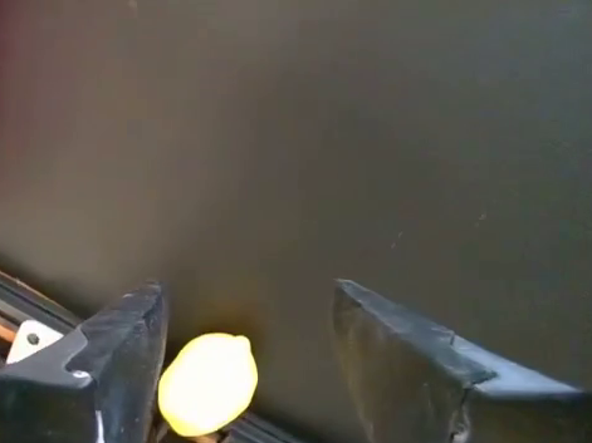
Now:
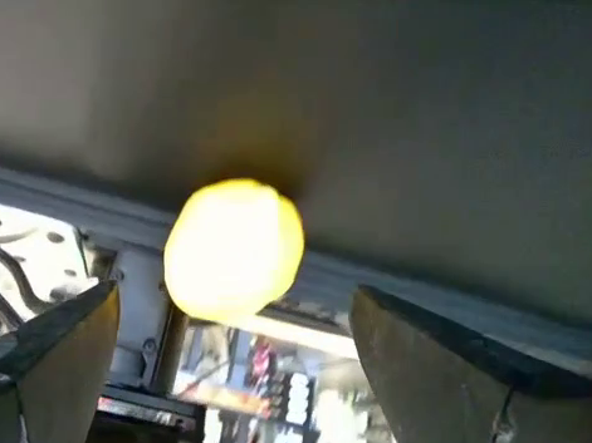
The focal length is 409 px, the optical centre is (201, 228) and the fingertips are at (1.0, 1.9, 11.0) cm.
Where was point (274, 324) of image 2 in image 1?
out of view
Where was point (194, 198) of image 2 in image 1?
[189, 345]
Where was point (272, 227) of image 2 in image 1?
[241, 364]
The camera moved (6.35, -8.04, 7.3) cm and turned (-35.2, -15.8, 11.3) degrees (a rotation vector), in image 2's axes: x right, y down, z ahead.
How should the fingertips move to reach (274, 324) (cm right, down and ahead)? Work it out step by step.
In image 1: out of view, so can't triangulate
Depth by eye ≈ 25.6 cm
Right of the camera = (x − centre x) × depth / focal length = (274 − 201) × 25.6 / 409 = 4.6 cm
Down from the camera = (y − centre y) × depth / focal length = (324 − 228) × 25.6 / 409 = 6.0 cm
From the fingertips = (right, down, depth) − fingertips = (4.6, 6.0, 25.6) − (1.0, 1.9, 11.0) = (3.6, 4.1, 14.6) cm
Would closing now pinch that exact spot? no
